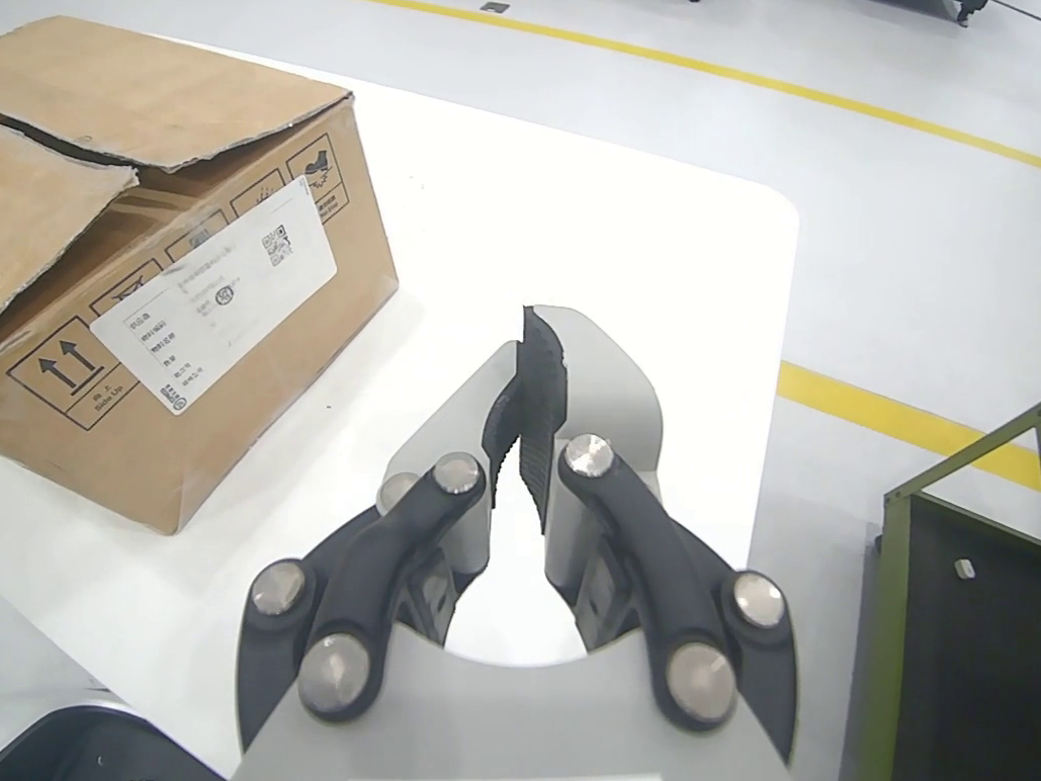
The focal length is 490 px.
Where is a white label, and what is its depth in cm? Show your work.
Pixel: (212, 290)
Endpoints: (130, 372), (323, 228)
Apparent size = sqrt((323 - 130)**2 + (372 - 228)**2) = 241 px
Actual size ~ 12.9 cm
Depth = focal length * actual size / apparent size = 490 * 12.9 / 241 = 26.2 cm
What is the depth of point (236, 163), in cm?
24.4
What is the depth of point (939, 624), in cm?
71.8
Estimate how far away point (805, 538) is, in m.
0.913
